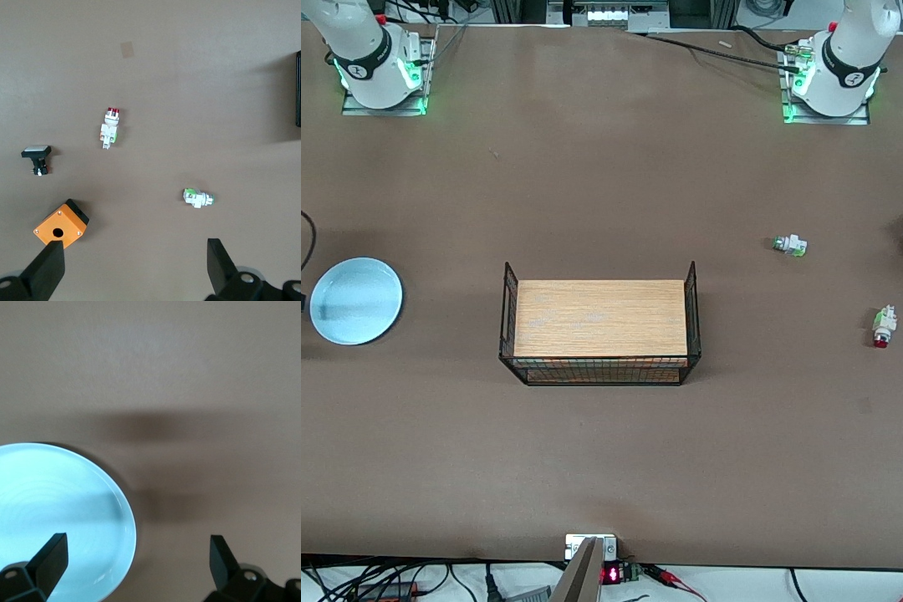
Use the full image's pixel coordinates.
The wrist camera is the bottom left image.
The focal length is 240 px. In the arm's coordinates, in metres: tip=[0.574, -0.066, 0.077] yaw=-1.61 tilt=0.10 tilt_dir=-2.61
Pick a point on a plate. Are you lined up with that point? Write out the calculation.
Plate: pixel (37, 514)
Spot straight below the gripper: (141, 495)
Gap right in the image ≈ -0.104 m
Gap up in the image ≈ -0.017 m
Image right, in the arm's axes = (cos(yaw), sin(yaw)) = (cos(-1.61), sin(-1.61)) = (-0.039, -0.999)
Image up, in the arm's axes = (-sin(yaw), cos(yaw)) = (0.999, -0.039)
Move = gap right · image right + gap up · image up = -0.104 · (-0.039, -0.999) + (-0.017) · (0.999, -0.039) = (-0.013, 0.105) m
Target = tip + move = (0.574, -0.066) + (-0.013, 0.105) = (0.561, 0.039) m
Distance to move = √((-0.013)² + 0.105²) = 0.106 m
Lined up (within 0.02 m)? 0.106 ≥ 0.02, so no
